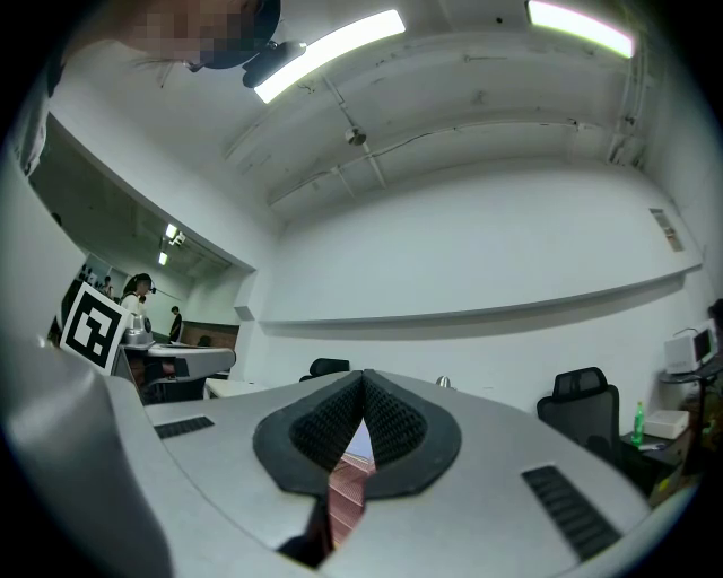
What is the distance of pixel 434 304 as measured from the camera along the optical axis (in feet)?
3.750

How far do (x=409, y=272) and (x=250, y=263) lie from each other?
6.510 ft

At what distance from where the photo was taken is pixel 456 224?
51.62 inches

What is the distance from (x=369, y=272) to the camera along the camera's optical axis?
4.903ft

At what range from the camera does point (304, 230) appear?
228.5cm

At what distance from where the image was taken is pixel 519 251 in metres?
0.993

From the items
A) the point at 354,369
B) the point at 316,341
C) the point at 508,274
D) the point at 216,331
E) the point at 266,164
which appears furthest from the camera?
the point at 216,331

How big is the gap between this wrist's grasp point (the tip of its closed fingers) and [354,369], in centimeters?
138.2

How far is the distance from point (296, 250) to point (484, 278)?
83.20 inches

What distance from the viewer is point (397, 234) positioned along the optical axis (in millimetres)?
1539

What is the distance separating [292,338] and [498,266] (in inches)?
80.15

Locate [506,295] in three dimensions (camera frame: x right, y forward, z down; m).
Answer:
(0.959, 0.940, 0.057)

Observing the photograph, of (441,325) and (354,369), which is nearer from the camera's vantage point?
(441,325)

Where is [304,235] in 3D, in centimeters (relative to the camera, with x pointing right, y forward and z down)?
(-80.5, 222.7, -70.8)

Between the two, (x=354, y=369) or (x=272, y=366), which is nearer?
(x=354, y=369)

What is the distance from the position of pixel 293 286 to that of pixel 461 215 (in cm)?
188.0

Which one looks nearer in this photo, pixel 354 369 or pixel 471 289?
pixel 471 289

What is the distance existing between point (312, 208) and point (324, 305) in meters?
1.620

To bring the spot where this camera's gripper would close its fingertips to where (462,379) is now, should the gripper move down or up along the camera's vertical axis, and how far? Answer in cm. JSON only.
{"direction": "down", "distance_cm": 58.0}

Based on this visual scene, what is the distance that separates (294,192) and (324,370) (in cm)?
226.1

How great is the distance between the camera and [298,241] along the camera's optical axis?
223.8cm

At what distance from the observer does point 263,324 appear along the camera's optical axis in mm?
1958

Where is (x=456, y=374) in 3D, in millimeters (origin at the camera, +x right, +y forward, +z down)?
(643, 1006, 600)

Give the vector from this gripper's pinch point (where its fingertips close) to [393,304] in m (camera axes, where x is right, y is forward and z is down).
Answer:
(0.241, 1.170, 0.081)

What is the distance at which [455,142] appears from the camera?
1.349 metres

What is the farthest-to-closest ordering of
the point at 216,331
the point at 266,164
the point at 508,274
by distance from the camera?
the point at 216,331 > the point at 266,164 > the point at 508,274

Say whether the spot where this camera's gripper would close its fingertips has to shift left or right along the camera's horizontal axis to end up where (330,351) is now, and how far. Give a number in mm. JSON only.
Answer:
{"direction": "left", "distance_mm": 291}
